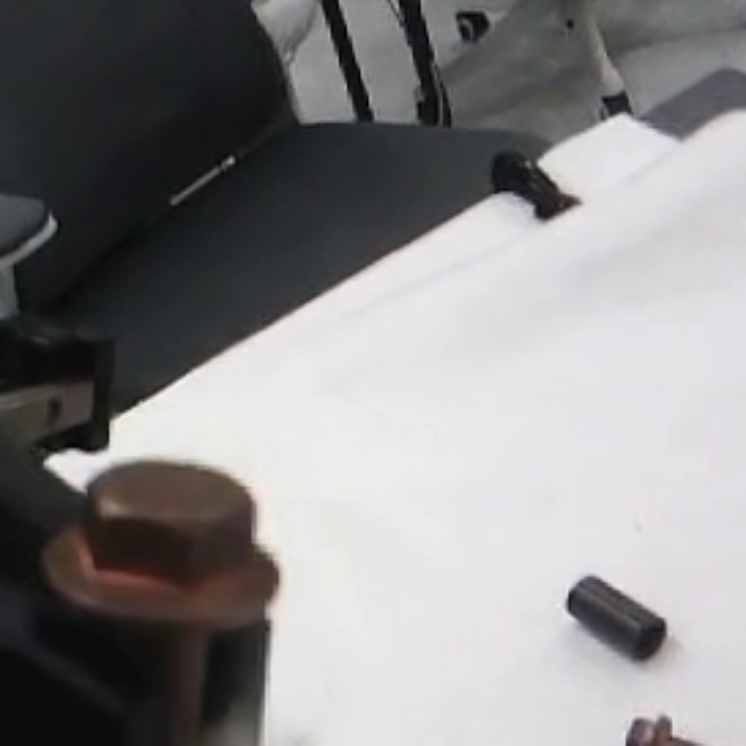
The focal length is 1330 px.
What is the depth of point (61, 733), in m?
0.111
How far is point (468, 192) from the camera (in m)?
1.385
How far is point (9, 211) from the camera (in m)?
1.189
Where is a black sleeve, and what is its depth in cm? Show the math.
Location: (621, 618)
Endpoints: (570, 588), (661, 648)
Size in pixels = √((661 - 570)² + (648 - 588)²) = 109 px
Physical size ≈ 3.8 cm
Distance from the camera = focal length · physical size / size in pixels = 1330 · 3.8 / 109 = 46.4 cm
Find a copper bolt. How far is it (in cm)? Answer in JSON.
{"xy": [170, 561], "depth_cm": 10.6}
